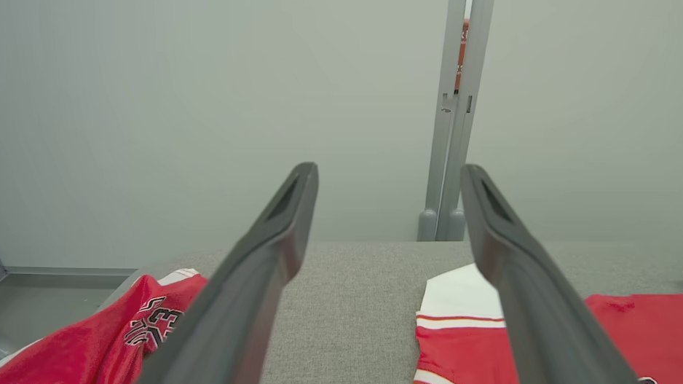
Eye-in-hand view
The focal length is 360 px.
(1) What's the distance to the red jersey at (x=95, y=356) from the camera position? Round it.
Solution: 11 inches
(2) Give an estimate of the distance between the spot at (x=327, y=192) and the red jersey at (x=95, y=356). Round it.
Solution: 21 inches
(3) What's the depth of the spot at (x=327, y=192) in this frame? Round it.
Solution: 31 inches
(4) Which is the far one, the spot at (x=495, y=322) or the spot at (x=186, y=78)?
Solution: the spot at (x=186, y=78)
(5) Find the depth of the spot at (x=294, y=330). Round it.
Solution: 14 inches
